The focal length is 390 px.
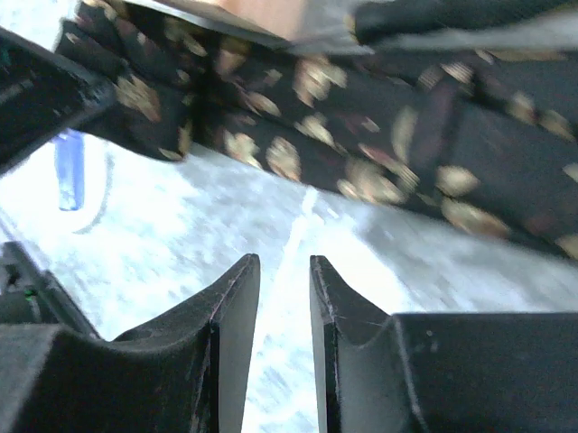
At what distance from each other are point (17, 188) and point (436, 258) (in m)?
0.444

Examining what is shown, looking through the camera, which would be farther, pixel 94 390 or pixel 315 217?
pixel 315 217

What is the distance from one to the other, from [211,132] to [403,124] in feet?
0.386

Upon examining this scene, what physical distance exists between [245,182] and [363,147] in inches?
3.24

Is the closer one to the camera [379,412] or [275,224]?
[379,412]

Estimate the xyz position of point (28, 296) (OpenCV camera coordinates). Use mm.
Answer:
(-246, 75, 373)

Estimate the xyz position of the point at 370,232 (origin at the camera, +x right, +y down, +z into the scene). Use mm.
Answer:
(36, 7, 173)

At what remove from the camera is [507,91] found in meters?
0.128

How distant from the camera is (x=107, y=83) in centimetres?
18.7

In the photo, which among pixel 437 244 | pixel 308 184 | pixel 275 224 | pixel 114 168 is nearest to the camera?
pixel 437 244

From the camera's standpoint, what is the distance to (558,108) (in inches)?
4.74

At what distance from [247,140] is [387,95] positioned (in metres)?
0.085

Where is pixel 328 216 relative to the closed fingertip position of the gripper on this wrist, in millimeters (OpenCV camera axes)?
(21, -18, 37)

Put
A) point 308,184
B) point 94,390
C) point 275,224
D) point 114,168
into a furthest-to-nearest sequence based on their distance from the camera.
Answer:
point 114,168, point 275,224, point 308,184, point 94,390

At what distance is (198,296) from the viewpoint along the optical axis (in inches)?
3.96

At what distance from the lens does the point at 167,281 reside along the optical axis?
0.268 m

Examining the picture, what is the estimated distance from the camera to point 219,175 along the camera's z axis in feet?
0.754

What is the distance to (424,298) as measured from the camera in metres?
0.160

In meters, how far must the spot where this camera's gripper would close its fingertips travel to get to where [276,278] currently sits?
0.061

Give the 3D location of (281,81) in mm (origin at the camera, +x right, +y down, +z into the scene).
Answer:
(-3, -62, 179)

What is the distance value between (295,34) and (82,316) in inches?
12.09

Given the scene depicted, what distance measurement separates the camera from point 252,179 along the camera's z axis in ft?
0.701

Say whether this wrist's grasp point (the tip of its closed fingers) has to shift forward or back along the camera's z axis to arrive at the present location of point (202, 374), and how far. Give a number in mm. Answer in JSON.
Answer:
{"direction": "back", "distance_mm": 80}

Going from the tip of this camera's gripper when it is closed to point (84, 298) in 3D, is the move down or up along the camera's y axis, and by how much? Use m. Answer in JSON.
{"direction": "down", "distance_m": 0.054}

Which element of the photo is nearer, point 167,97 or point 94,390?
point 94,390

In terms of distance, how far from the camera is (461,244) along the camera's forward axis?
0.491 ft

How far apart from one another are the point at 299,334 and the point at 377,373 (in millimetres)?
166
